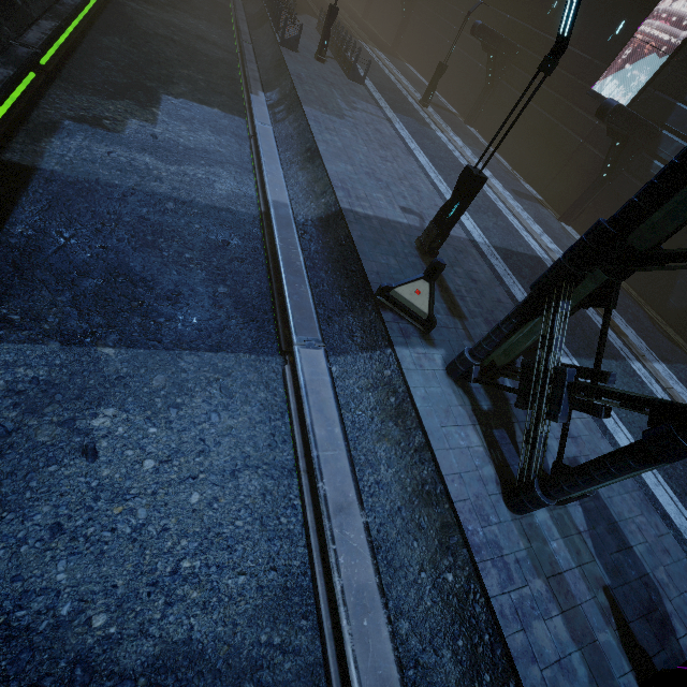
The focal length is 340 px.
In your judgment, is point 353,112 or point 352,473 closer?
point 352,473

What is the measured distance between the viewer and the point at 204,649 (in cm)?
413

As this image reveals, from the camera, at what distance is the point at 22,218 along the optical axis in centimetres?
693

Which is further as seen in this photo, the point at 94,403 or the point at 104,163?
the point at 104,163

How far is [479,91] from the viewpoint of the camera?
2527 cm

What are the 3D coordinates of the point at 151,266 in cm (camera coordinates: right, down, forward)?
(-414, -166, 742)

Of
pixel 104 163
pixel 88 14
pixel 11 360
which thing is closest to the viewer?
pixel 11 360

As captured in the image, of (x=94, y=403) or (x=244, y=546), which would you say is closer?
(x=244, y=546)

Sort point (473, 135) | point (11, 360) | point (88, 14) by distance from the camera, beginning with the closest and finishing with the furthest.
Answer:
point (11, 360) < point (88, 14) < point (473, 135)

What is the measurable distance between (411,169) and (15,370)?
14.4m

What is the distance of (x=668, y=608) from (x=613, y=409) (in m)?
4.43

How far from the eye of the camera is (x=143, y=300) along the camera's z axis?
22.4 ft

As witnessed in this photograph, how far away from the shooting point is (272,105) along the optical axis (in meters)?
15.4

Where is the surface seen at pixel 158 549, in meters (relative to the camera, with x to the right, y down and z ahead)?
(-2.45, 2.72, 4.55)

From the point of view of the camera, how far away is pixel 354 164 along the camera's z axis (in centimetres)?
1241

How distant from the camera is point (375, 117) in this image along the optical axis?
679 inches

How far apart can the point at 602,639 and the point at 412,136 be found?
64.3ft

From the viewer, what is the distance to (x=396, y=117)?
61.9 feet

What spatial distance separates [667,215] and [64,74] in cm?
1606

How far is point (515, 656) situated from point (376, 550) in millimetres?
2113

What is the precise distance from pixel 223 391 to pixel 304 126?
1188 cm

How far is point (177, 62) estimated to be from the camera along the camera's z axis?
14.8 meters

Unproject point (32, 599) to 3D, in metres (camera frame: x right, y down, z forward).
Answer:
(-3.49, 2.88, 3.86)
